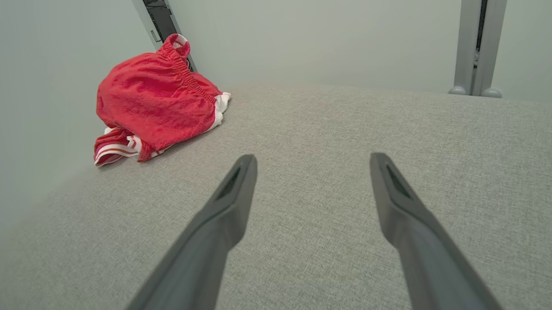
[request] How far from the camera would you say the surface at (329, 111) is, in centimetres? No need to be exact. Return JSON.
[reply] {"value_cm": 39}
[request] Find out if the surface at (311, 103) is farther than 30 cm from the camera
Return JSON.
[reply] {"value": true}
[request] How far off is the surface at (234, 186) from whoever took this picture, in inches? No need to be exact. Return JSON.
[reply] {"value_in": 4}
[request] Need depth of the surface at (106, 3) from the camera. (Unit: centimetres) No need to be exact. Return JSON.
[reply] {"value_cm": 76}
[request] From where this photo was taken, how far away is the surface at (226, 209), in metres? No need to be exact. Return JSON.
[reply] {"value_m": 0.08}
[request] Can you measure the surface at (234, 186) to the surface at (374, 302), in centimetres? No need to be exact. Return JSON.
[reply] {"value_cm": 14}
